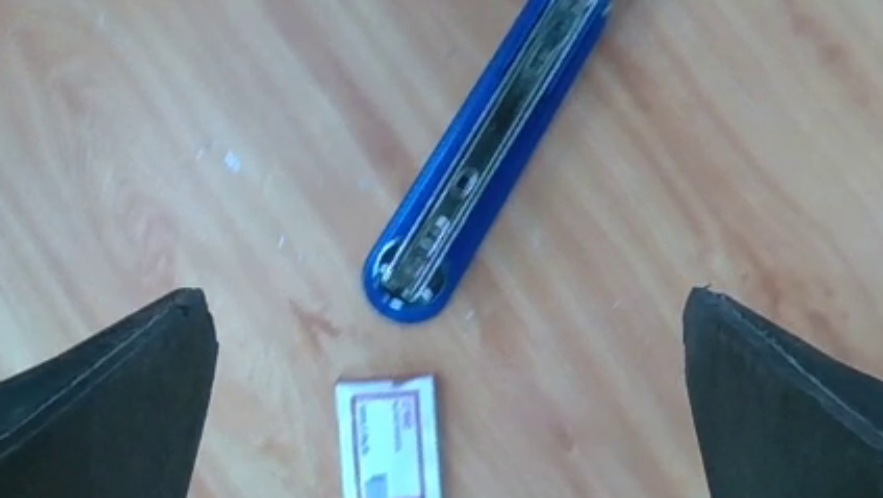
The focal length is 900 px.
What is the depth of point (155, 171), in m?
0.367
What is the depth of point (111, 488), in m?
0.105
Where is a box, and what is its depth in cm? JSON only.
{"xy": [388, 428], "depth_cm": 35.0}
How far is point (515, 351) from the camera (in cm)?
36.4
